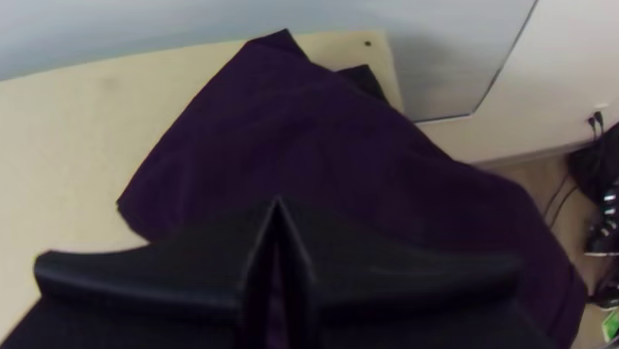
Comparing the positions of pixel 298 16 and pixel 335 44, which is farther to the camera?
pixel 298 16

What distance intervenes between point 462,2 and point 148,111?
43.6 centimetres

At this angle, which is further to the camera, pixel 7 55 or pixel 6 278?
pixel 7 55

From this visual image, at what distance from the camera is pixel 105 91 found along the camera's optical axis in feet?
1.108

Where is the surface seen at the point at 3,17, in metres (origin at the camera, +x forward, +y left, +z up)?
(0.305, 0.436, 0.203)

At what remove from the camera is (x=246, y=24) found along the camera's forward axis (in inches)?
16.34

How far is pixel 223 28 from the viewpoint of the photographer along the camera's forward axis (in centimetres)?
41.7

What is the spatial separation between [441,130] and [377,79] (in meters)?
0.563

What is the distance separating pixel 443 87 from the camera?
62.1 cm

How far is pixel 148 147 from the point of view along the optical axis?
12.18 inches

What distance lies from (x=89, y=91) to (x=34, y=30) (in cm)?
16.8

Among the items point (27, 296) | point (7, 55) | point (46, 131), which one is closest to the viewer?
point (27, 296)

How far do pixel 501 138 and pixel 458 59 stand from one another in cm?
46.5

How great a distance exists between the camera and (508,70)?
22.72 inches

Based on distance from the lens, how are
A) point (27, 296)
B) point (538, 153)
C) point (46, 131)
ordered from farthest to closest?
point (538, 153)
point (46, 131)
point (27, 296)

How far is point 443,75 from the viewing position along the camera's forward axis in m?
0.582

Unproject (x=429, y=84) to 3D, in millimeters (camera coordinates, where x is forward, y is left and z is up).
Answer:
(606, -228, 161)

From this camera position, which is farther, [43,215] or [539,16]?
[539,16]

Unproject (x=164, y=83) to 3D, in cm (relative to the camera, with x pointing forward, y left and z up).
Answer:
(33.6, 15.5, 9.4)

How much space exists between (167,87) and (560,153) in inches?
54.78

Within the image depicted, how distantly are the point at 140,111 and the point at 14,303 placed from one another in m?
0.269

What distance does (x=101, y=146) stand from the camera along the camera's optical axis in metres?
0.313

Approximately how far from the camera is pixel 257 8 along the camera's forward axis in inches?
15.46
